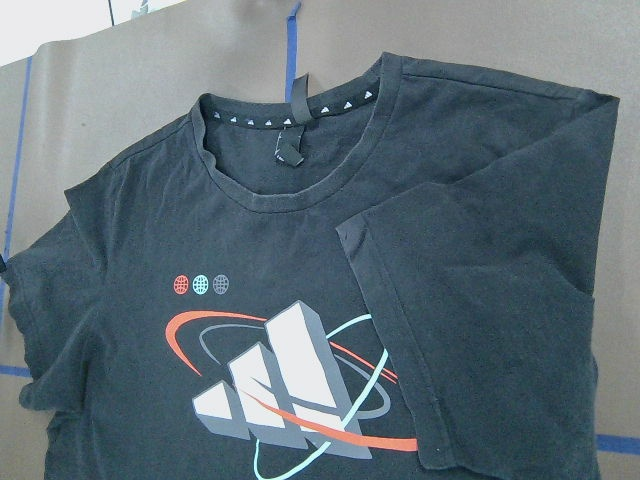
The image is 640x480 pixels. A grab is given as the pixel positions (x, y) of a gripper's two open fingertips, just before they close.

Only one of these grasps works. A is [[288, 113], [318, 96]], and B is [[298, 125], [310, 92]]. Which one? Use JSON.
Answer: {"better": "A", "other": "finger_hits_object"}

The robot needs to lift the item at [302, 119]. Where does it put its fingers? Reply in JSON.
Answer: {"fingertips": [[285, 113], [322, 95]]}

